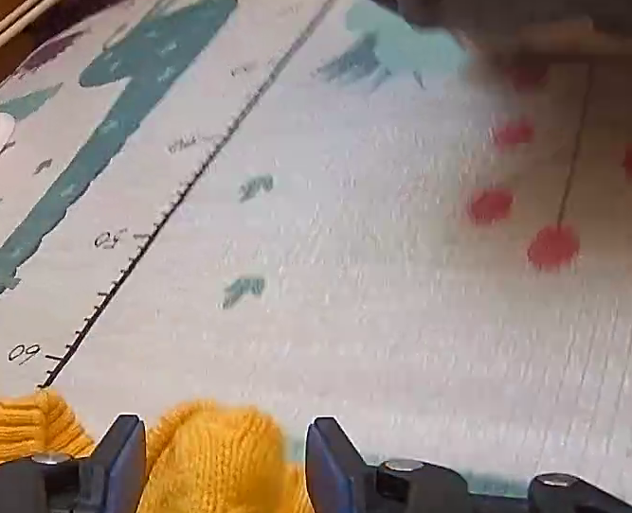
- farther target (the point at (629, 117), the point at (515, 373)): the point at (629, 117)
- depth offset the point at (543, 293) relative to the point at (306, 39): -29.3 cm
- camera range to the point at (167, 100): 61.0 cm
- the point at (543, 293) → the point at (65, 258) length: 33.8 cm
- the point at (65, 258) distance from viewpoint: 47.6 cm
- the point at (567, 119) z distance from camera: 33.7 cm
